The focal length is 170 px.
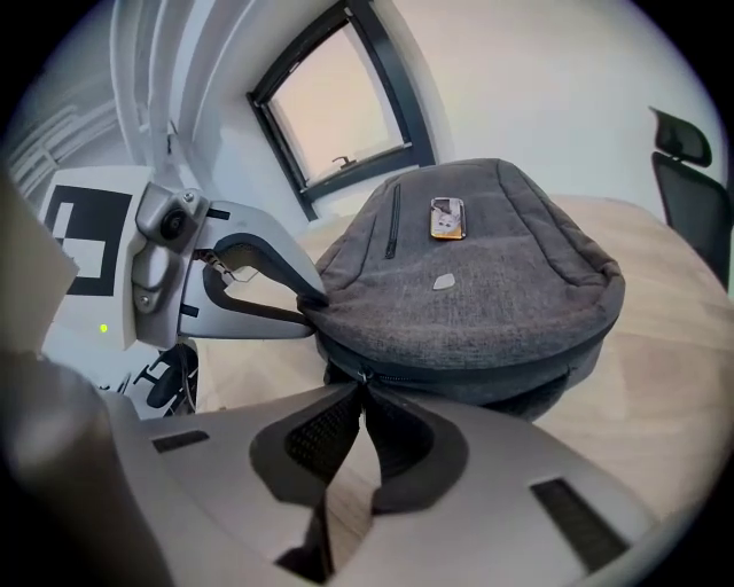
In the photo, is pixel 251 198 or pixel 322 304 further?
pixel 251 198

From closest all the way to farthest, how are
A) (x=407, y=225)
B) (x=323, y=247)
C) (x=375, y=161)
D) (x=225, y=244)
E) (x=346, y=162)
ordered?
(x=225, y=244) → (x=407, y=225) → (x=323, y=247) → (x=375, y=161) → (x=346, y=162)

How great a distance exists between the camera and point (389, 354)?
0.331 feet

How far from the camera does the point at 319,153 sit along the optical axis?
2.803 feet

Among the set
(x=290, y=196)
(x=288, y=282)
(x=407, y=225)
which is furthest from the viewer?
(x=290, y=196)

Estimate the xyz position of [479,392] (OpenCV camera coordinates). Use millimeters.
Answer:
(65, 55, 82)

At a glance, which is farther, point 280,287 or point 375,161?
point 375,161

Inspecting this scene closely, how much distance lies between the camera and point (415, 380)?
0.097m

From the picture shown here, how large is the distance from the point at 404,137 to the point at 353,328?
843 millimetres

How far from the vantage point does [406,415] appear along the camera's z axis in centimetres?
6.8

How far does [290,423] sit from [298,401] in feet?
0.061

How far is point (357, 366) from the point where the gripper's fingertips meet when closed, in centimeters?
0.8

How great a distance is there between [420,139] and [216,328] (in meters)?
0.841

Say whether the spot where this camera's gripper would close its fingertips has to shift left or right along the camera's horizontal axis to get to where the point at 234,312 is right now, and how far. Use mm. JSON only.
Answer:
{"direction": "left", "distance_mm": 80}

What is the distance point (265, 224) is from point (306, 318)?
2.98 inches

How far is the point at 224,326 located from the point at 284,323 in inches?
1.63

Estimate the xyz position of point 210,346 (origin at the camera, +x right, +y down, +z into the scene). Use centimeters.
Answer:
(-33.9, 10.8, 29.2)

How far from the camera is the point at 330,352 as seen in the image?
12.6cm

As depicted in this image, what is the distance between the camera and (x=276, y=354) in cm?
20.2

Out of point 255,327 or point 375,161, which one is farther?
point 375,161

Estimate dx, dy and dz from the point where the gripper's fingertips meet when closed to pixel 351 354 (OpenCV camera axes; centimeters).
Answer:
(-0.4, -1.3, 0.8)

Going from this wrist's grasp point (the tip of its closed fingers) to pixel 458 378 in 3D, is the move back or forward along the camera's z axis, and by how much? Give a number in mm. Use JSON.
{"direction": "back", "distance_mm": 20}

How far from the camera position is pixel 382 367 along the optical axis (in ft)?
0.341

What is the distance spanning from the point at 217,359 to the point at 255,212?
0.973 ft

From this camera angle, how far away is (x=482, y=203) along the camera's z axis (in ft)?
0.643

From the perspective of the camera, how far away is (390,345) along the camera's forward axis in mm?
102

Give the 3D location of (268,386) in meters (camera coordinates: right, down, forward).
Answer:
(-0.111, 0.102, 0.168)
